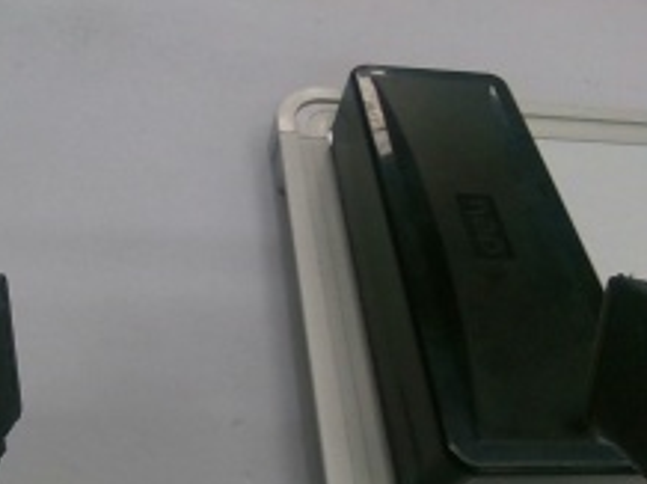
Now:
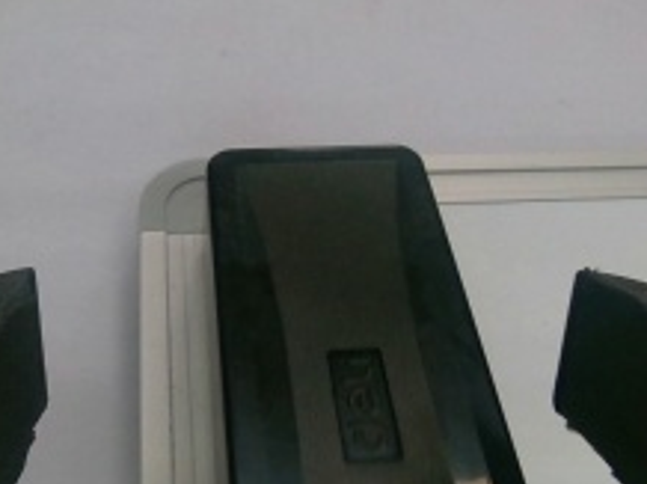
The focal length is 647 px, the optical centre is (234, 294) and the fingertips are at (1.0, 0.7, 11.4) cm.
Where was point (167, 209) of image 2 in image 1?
[296, 120]
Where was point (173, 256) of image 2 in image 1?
[306, 152]
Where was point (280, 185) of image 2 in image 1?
[405, 92]
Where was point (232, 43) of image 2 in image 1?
[325, 13]
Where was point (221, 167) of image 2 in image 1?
[359, 77]
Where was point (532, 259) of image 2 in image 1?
[579, 185]
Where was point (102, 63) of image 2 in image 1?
[222, 18]
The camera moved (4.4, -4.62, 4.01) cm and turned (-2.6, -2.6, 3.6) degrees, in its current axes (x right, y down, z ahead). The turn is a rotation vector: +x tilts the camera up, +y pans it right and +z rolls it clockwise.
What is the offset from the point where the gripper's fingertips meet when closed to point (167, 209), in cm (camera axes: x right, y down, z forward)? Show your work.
Same point in image 1: (296, 120)
Lens distortion: small
With the camera's turn undone = (296, 120) rotated by (2.6, 2.6, -3.6) degrees = (315, 83)
Disparity in x = 315 − 167 = 148 px
Pixels from centre = 315 − 234 = 81 px
Depth = (focal length × move right − pixels from centre × move ahead) ÷ disparity = (647 × 4.4 − 81 × 4.01) ÷ 148 = (2846.8 − 324.81) ÷ 148 = 2521.99 ÷ 148 = 17.0 cm
Right of the camera = (x − centre x) × depth ÷ focal length = (167 − 234) × 17.0 ÷ 647 = -1.8 cm
Down from the camera = (y − centre y) × depth ÷ focal length = (209 − 294) × 17.0 ÷ 647 = -2.2 cm
From the fingertips = (right, down, depth) − fingertips = (-1.8, -2.2, 17.0) − (1.0, 0.7, 11.4) = (-2.8, -2.9, 5.6) cm
Between the fingers? no
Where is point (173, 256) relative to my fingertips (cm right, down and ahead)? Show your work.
Same point in image 1: (306, 152)
Lens distortion: small
With the camera's turn undone = (306, 152) rotated by (2.6, 2.6, -3.6) degrees = (327, 115)
Disparity in x = 327 − 173 = 154 px
Pixels from centre = 327 − 234 = 93 px
Depth = (focal length × move right − pixels from centre × move ahead) ÷ disparity = (647 × 4.4 − 93 × 4.01) ÷ 154 = (2846.8 − 372.93) ÷ 154 = 2473.87 ÷ 154 = 16.1 cm
Right of the camera = (x − centre x) × depth ÷ focal length = (173 − 234) × 16.1 ÷ 647 = -1.5 cm
Down from the camera = (y − centre y) × depth ÷ focal length = (256 − 294) × 16.1 ÷ 647 = -0.9 cm
From the fingertips = (right, down, depth) − fingertips = (-1.5, -0.9, 16.1) − (1.0, 0.7, 11.4) = (-2.5, -1.6, 4.7) cm
Between the fingers? no
